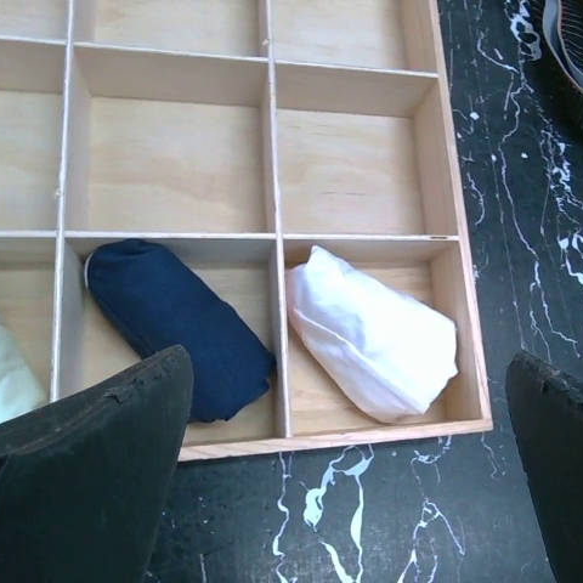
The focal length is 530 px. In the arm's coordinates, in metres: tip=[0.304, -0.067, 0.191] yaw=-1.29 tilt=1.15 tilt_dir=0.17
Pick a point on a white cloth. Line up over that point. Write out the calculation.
White cloth: at (378, 339)
Where the gripper would land: (286, 393)
Error right in the picture ≈ 0.049 m
Error up in the picture ≈ 0.031 m
Picture right, in the arm's axes = (cos(yaw), sin(yaw)) = (cos(-1.29), sin(-1.29)) = (0.277, -0.961)
Picture up, in the arm's axes = (-sin(yaw), cos(yaw)) = (0.961, 0.277)
Move = error right · picture right + error up · picture up = 0.049 · (0.277, -0.961) + 0.031 · (0.961, 0.277) = (0.043, -0.039) m
New position = tip + move = (0.304, -0.067) + (0.043, -0.039) = (0.347, -0.106) m
Distance to move = √(0.043² + (-0.039)²) = 0.058 m
Lined up before moving (within 0.02 m)? 0.058 ≥ 0.02, so no
